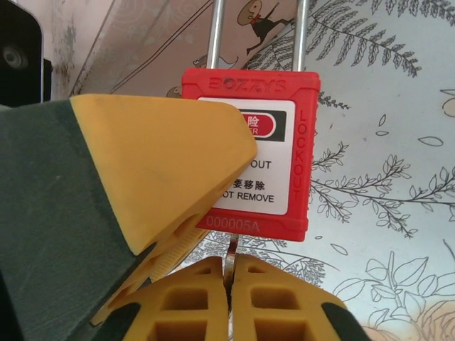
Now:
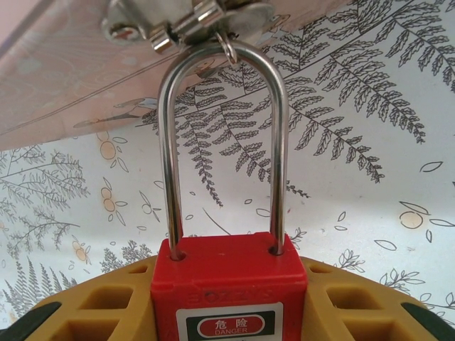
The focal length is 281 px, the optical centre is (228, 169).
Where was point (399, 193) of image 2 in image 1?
[438, 81]
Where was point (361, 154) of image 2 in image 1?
[396, 53]
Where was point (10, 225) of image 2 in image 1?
hidden
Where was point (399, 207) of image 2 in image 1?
[441, 96]
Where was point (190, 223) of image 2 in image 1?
hidden
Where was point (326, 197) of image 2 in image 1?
[366, 104]
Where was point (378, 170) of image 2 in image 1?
[414, 64]
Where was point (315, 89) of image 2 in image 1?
[350, 7]
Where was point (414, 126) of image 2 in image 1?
[445, 10]
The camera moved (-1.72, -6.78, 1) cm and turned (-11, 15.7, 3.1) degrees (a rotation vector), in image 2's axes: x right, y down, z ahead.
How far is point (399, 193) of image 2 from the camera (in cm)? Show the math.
In image 1: (438, 81)
Lens distortion: small
Without the rotation = (438, 81) rotated by (11, -15.7, -3.1) degrees = (341, 27)
Shift in y = 27 − 193 = -166 px
Pixels from centre = 27 − 169 = -142 px
Depth = (focal length × move down − pixels from centre × move ahead) / shift = (281 × (-6.78) − (-142) × 1) / (-166) = (-1905.18 − (-142)) / (-166) = -1763.18 / (-166) = 10.6 cm
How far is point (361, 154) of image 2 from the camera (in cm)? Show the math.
In image 1: (396, 53)
Lens distortion: small
Without the rotation = (396, 53) rotated by (11, -15.7, -3.1) degrees = (308, -5)
Shift in y = -5 − 154 = -159 px
Pixels from centre = -5 − 169 = -174 px
Depth = (focal length × move down − pixels from centre × move ahead) / shift = (281 × (-6.78) − (-174) × 1) / (-159) = (-1905.18 − (-174)) / (-159) = -1731.18 / (-159) = 10.9 cm
